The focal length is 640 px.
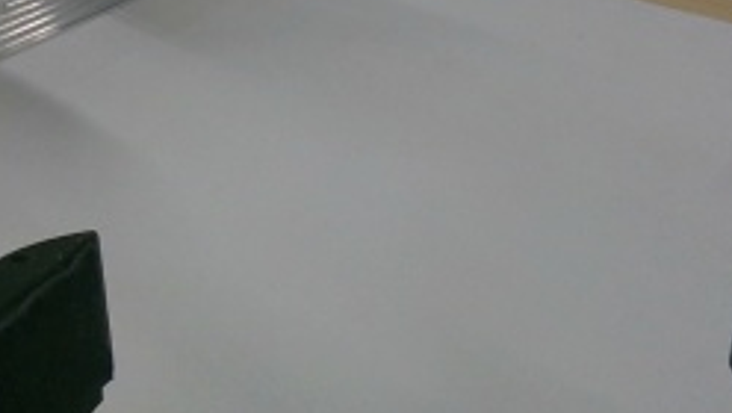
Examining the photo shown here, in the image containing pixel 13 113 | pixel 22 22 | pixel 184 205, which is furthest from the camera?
pixel 22 22

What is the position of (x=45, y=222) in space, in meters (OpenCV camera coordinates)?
(-0.124, 0.006, 0.247)

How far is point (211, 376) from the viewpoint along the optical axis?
7.87 inches

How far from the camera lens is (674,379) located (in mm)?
201

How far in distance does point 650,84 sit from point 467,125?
0.334ft

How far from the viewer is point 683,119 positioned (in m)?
0.301

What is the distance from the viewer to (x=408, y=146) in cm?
28.4

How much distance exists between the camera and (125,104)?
0.305m

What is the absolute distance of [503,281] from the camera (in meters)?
0.229

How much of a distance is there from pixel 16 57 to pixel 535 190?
27.2 cm

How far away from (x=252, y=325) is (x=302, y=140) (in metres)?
0.101

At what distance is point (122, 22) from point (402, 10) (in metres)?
0.161

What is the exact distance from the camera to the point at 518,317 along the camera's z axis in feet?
0.713

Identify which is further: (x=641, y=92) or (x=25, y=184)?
(x=641, y=92)

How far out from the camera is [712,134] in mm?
292

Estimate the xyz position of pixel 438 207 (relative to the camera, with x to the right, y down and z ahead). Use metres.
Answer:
(0.029, 0.001, 0.256)

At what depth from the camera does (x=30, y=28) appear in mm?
355

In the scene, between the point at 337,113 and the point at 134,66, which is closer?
the point at 337,113

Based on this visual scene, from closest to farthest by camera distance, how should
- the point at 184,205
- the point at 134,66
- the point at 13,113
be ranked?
the point at 184,205 → the point at 13,113 → the point at 134,66

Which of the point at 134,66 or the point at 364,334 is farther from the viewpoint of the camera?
the point at 134,66

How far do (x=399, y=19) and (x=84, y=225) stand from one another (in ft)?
0.695

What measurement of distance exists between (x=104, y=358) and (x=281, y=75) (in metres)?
0.255

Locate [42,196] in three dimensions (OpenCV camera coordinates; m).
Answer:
(-0.131, -0.004, 0.258)
